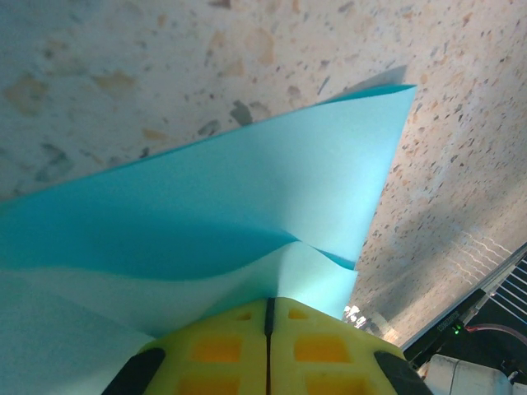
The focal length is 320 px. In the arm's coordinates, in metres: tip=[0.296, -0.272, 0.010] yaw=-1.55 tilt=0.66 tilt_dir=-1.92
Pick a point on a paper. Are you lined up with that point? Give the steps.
Paper: pixel (255, 211)
Going straight down, the gripper lands at: (264, 310)
Offset right in the picture ≈ -0.002 m
Offset up in the picture ≈ 0.042 m
Picture right, in the arm's axes = (cos(yaw), sin(yaw)) = (cos(-1.55), sin(-1.55)) = (0.021, -1.000)
Picture up, in the arm's axes = (-sin(yaw), cos(yaw)) = (1.000, 0.021)
Move = offset right * picture right + offset up * picture up = -0.002 * (0.021, -1.000) + 0.042 * (1.000, 0.021) = (0.042, 0.003) m
Target = tip + move = (0.296, -0.272) + (0.042, 0.003) = (0.338, -0.269) m
Length of the move = sqrt(0.042^2 + 0.003^2) = 0.042 m
Lined up (within 0.02 m)? 0.042 >= 0.02, so no
